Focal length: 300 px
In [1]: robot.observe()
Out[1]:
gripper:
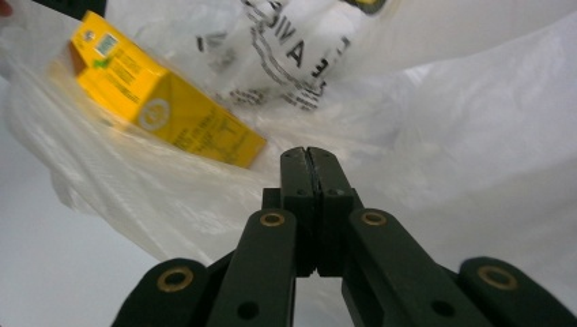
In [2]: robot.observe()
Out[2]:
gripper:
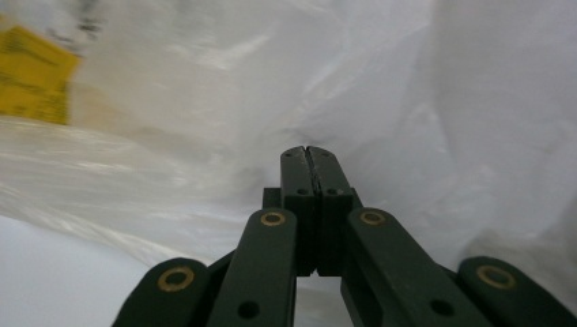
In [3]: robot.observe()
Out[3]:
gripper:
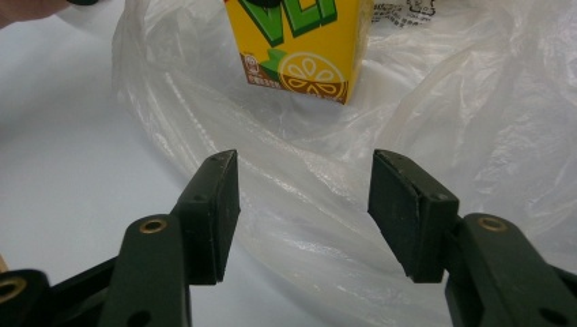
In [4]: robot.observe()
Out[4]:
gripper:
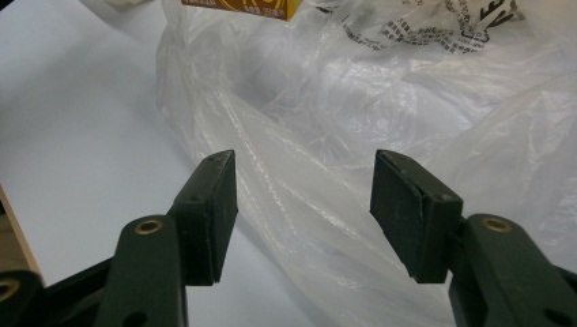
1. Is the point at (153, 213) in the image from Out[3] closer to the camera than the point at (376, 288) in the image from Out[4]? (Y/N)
N
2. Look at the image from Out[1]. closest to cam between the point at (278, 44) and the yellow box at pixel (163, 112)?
yellow box at pixel (163, 112)
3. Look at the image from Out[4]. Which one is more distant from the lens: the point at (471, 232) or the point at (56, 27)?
point at (56, 27)
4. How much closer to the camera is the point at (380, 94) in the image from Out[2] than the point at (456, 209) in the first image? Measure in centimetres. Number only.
3
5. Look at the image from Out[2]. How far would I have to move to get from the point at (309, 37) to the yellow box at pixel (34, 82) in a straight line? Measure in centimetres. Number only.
12
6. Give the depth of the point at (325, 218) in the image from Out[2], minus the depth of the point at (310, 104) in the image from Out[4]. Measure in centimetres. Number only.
-12
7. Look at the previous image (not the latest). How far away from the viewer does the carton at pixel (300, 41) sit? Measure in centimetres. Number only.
15
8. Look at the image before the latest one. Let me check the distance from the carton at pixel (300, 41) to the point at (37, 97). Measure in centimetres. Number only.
28
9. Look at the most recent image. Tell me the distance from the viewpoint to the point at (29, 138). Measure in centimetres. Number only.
29
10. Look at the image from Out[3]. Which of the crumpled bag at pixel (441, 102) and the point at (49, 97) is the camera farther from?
point at (49, 97)
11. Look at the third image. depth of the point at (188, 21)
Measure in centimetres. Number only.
26
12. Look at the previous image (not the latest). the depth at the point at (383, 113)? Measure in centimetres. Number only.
17
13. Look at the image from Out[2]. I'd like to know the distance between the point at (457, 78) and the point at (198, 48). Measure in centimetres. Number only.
13
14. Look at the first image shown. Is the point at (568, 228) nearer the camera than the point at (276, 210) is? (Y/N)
N
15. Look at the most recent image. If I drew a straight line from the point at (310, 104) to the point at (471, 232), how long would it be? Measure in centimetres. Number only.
14
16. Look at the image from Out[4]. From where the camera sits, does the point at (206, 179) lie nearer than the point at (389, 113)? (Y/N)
Y
